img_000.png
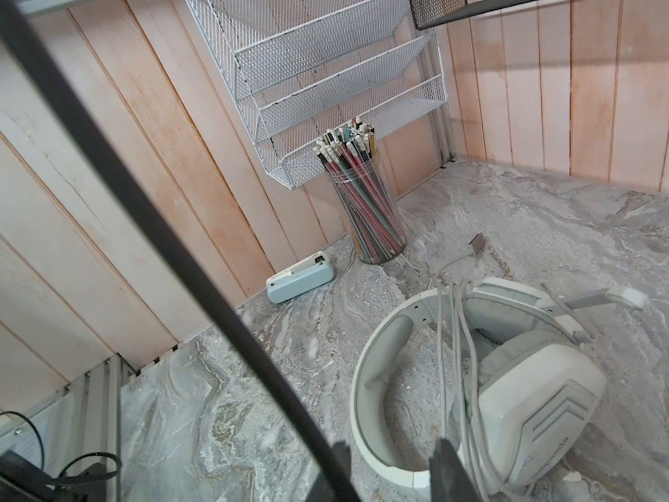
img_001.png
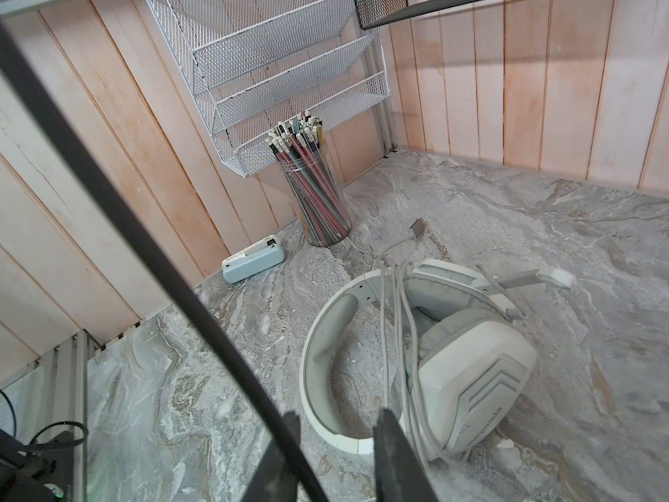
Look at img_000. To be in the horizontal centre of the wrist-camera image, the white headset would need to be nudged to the left.
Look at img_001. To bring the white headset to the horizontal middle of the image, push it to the left.
